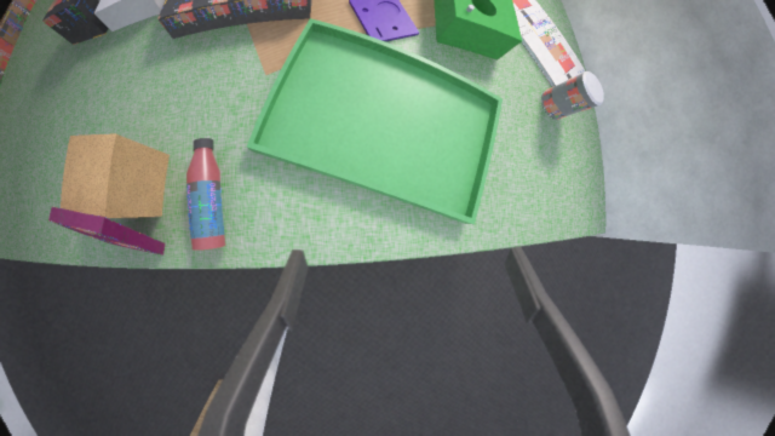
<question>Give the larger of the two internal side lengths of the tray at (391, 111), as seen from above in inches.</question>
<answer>12.5 inches</answer>
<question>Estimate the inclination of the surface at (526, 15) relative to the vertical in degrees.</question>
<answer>90 degrees</answer>
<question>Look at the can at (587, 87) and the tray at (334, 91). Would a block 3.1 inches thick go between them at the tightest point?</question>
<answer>Yes</answer>
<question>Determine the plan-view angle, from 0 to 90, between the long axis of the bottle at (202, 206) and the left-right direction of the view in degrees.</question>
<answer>85 degrees</answer>
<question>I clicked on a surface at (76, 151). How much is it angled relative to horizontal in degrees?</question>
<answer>0 degrees</answer>
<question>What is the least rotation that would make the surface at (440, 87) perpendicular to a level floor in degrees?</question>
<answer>90 degrees</answer>
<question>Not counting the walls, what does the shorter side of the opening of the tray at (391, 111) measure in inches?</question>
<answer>8.0 inches</answer>
